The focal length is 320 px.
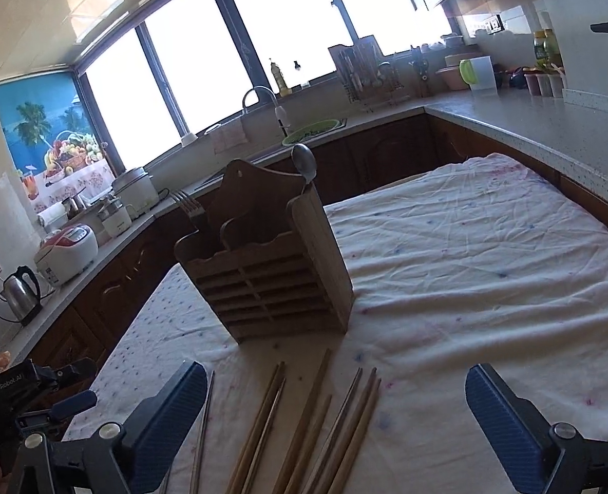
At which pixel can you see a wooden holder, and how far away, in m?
(272,273), 0.288 m

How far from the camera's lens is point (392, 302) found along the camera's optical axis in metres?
0.307

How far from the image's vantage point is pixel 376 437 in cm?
19.0

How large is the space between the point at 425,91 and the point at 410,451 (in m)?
1.696

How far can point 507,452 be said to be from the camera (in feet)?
0.203

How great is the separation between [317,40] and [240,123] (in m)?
0.725

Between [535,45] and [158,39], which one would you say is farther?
[158,39]

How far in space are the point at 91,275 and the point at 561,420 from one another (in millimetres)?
1428

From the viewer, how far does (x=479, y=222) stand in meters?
0.367

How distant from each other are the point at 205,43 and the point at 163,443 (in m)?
2.350

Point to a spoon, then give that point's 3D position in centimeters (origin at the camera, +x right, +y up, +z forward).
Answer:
(304, 165), at (-0.1, 7.6, 28.8)

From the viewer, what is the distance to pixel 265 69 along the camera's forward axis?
1825 millimetres

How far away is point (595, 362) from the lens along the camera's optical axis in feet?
0.471

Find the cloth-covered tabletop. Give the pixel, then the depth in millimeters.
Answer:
(508, 289), 247 millimeters

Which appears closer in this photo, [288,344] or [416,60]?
[288,344]

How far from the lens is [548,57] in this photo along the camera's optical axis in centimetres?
70.7

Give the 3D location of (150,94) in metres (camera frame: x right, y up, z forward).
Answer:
(-1.165, 1.151, 1.968)

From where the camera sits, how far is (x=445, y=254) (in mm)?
341

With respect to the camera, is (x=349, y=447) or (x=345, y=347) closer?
(x=349, y=447)

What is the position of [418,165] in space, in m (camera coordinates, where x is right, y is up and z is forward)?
(0.489, 0.361, 1.279)
